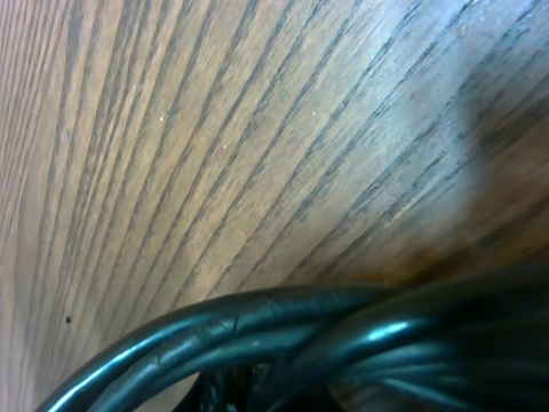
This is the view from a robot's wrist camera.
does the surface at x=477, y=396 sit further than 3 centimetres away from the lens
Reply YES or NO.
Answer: YES
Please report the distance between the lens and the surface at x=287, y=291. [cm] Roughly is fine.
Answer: 8 centimetres or so.
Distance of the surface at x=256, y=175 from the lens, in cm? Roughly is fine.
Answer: Looks like 9 centimetres.
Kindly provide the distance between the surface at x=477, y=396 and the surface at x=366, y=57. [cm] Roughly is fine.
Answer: Looks like 7 centimetres.
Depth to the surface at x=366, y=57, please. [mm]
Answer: I'd estimate 71 millimetres.
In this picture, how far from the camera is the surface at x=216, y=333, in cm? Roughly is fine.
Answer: 8 centimetres, roughly.
